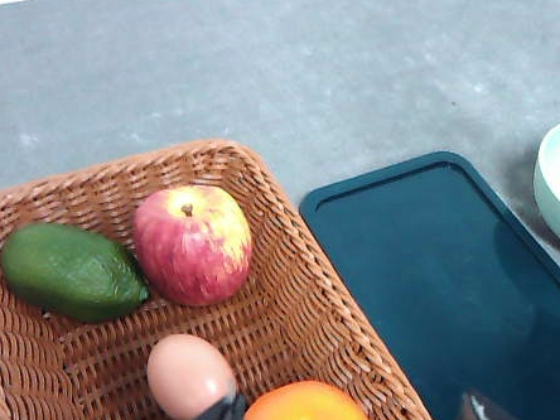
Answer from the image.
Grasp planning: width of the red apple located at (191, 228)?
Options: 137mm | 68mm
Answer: 68mm
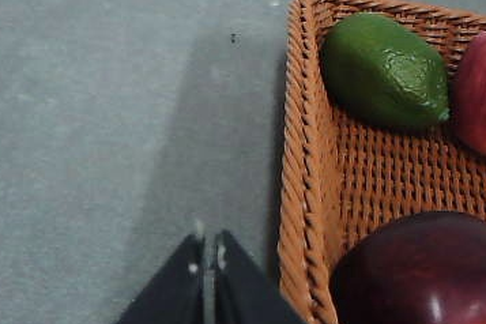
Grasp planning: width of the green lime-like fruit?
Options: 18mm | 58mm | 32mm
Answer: 58mm
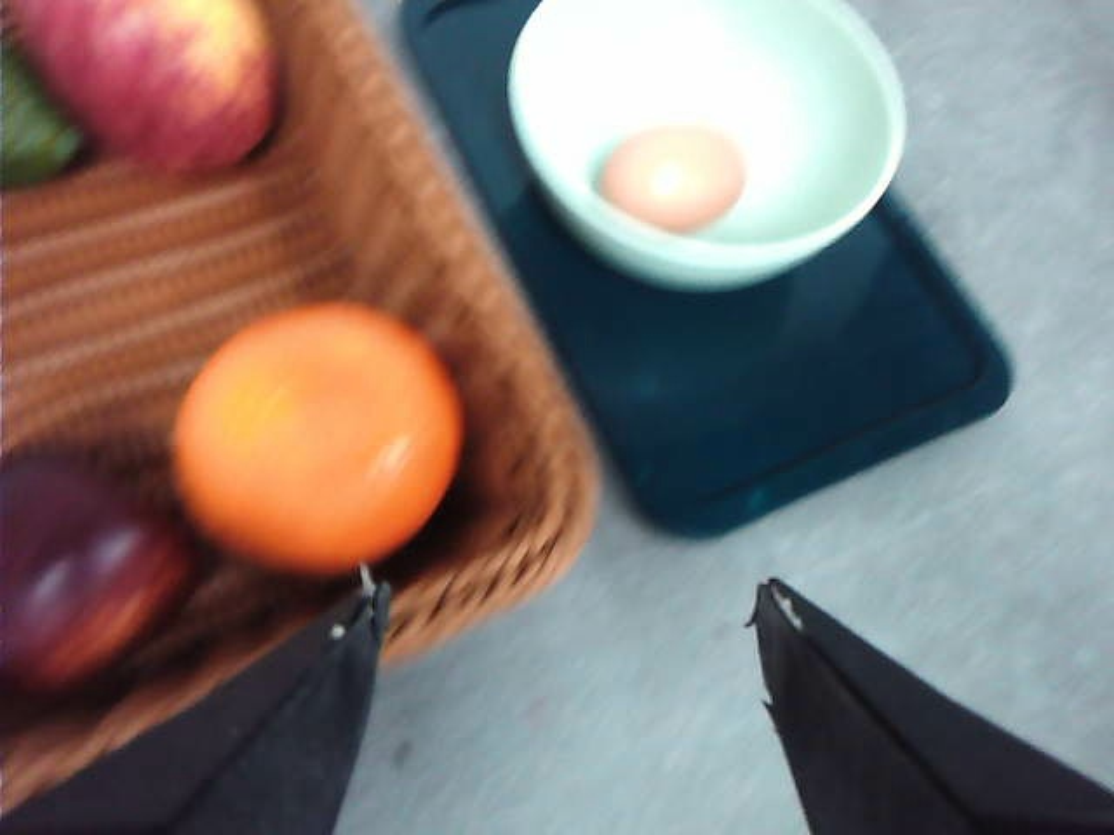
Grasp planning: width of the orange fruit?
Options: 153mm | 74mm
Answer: 74mm
